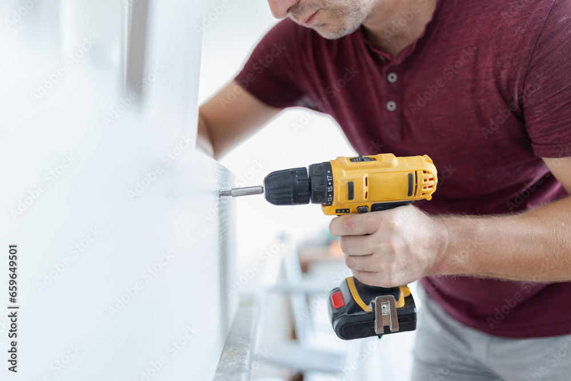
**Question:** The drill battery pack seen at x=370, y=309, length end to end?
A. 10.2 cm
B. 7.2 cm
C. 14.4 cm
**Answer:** A. 10.2 cm

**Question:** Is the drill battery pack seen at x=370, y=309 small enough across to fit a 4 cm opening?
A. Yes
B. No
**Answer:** B. No

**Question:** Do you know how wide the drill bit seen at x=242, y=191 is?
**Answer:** 0.8 cm.

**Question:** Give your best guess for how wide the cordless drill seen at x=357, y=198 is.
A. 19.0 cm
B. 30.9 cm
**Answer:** A. 19.0 cm

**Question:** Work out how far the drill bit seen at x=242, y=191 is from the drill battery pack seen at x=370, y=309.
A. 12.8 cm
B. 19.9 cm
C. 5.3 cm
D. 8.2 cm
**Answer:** B. 19.9 cm

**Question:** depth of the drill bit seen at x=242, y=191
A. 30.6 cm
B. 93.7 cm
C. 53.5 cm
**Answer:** C. 53.5 cm

